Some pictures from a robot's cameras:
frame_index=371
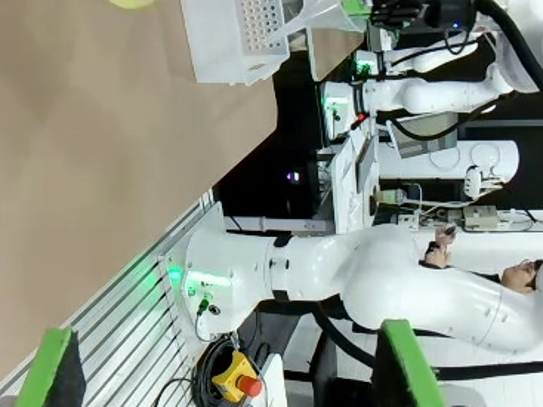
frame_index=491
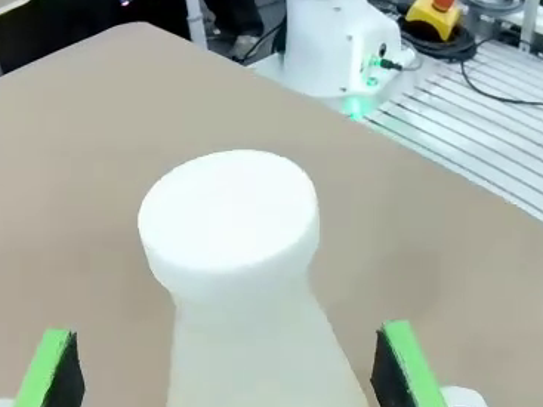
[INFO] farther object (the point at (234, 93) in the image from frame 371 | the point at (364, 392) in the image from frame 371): The point at (364, 392) in the image from frame 371
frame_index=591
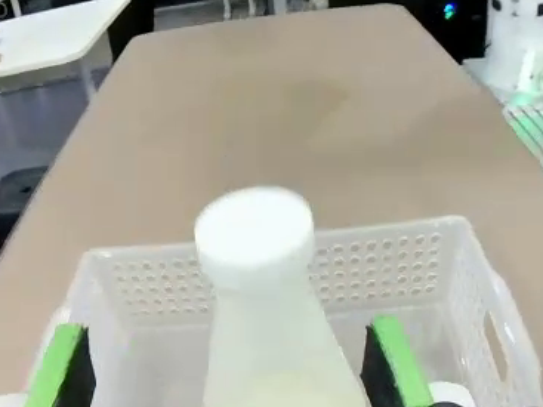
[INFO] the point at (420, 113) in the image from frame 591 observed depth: 0.7 m
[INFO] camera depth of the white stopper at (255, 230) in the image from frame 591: 0.2 m
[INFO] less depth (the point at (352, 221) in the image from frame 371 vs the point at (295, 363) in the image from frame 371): The point at (352, 221) in the image from frame 371
